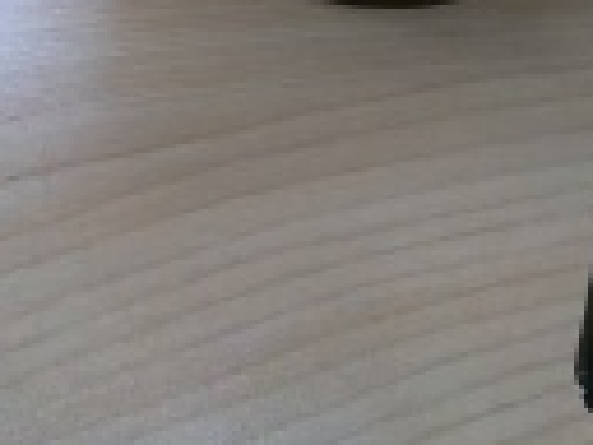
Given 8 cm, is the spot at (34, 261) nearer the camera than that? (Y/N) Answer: N
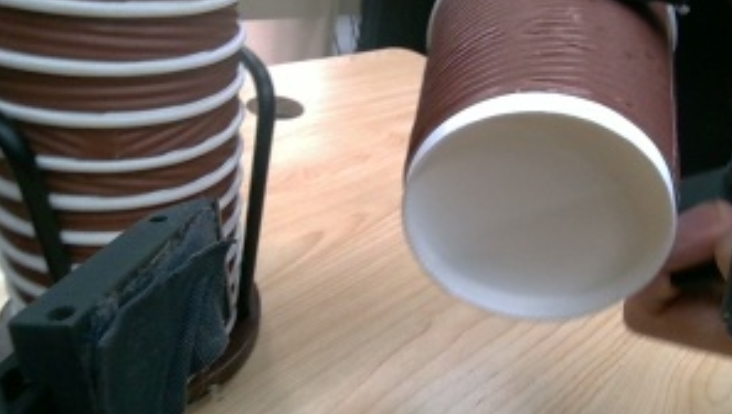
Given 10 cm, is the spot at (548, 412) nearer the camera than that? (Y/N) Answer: N
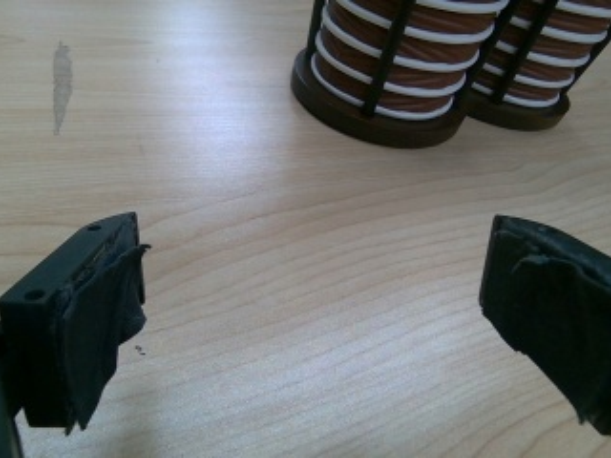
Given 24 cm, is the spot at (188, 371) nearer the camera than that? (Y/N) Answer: Y
